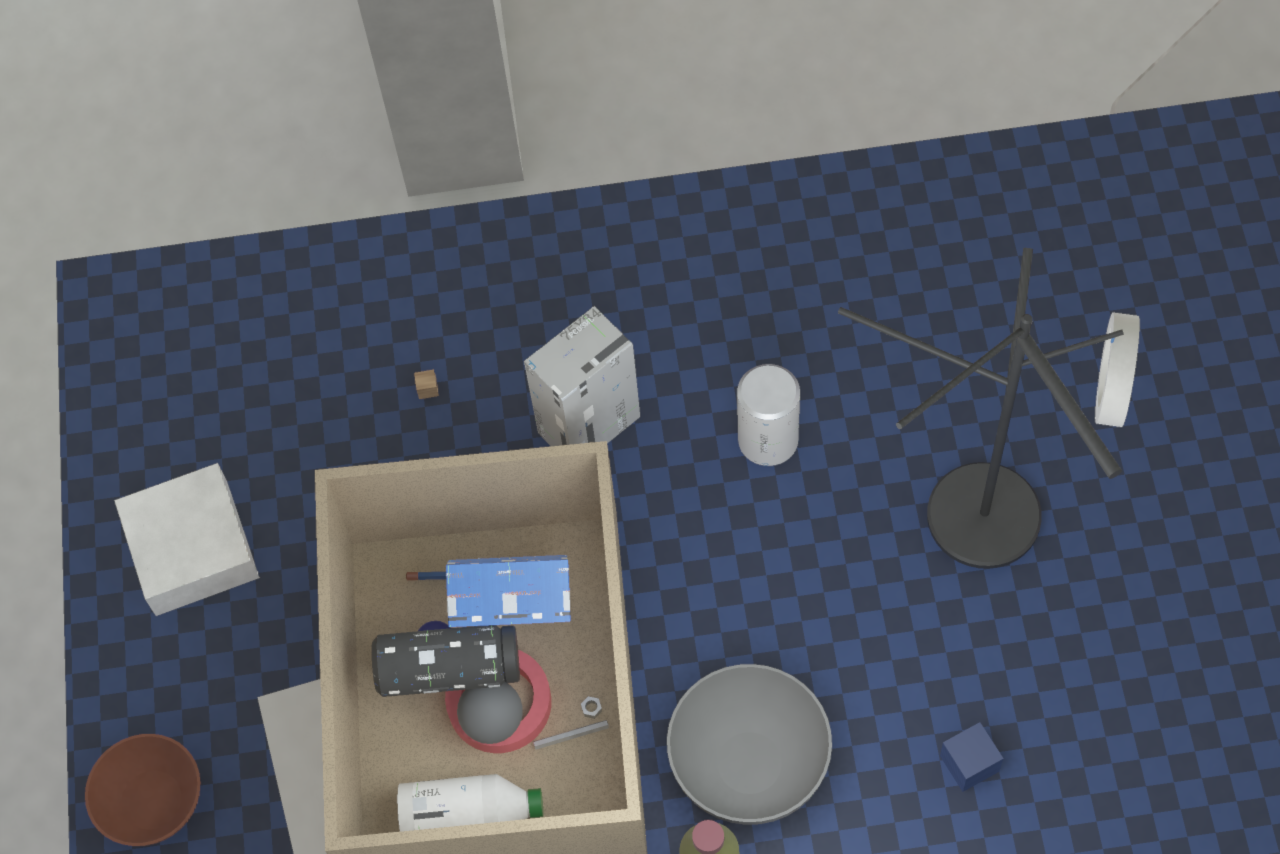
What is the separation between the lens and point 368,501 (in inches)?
93.82

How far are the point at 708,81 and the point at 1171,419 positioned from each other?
154.3cm

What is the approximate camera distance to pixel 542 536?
97.22 inches

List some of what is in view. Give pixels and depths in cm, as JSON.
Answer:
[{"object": "jar", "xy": [445, 660], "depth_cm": 226.6}, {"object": "nut", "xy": [588, 702], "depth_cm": 237.7}]

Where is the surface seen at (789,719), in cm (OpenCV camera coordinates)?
(15.4, 30.1, 234.8)

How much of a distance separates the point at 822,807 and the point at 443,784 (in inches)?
15.21

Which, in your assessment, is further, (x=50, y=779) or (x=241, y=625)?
(x=50, y=779)

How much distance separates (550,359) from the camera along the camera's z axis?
93.45 inches

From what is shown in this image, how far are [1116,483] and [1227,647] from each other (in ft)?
0.703

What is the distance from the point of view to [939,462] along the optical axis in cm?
249.0

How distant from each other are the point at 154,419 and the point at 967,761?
38.46 inches

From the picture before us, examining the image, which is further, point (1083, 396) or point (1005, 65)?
point (1005, 65)

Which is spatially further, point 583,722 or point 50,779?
point 50,779

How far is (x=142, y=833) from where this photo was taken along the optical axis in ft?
7.670

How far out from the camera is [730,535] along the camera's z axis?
246.4 cm

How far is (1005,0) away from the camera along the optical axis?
3898 millimetres

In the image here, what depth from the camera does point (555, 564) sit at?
7.532 ft

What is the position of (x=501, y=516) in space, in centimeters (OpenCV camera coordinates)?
(-14.9, 9.6, 244.6)
